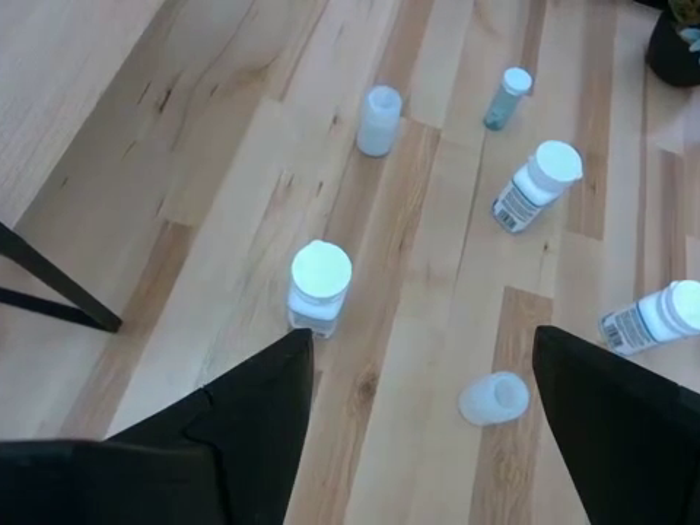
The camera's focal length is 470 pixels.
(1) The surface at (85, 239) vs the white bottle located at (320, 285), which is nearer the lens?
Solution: Looks like the white bottle located at (320, 285).
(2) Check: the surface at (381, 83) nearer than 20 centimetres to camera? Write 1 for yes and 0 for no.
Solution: 0
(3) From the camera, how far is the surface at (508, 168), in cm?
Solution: 45.9 centimetres or so.
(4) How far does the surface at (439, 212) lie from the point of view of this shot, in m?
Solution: It's 0.431 metres away.
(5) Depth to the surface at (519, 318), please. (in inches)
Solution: About 15.7 inches.
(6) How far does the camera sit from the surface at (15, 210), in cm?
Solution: Roughly 23.6 centimetres from the viewpoint.
